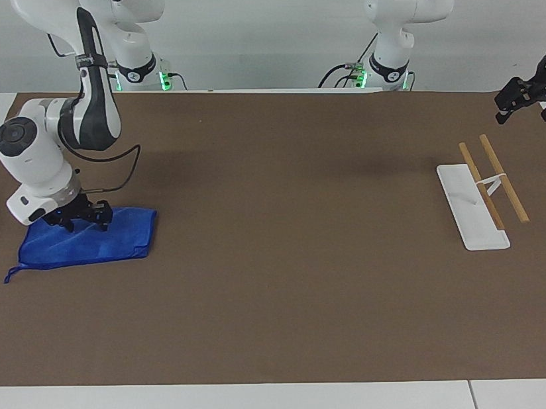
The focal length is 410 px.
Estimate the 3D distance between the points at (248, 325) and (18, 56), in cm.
169.1
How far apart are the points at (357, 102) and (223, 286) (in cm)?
68.7
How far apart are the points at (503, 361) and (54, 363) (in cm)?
88.9
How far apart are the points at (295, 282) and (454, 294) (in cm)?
34.7
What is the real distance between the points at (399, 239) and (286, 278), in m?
0.290
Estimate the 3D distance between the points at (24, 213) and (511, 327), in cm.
99.6
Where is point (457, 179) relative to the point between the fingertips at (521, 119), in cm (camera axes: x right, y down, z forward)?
1.7, 12.1, 29.1
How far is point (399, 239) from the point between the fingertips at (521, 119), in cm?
36.6
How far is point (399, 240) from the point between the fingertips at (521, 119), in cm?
36.7
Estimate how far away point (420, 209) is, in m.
1.013
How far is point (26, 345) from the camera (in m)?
0.812
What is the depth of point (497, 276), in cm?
91.8
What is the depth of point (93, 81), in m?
0.737
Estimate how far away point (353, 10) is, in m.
1.727
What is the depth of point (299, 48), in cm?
187.6
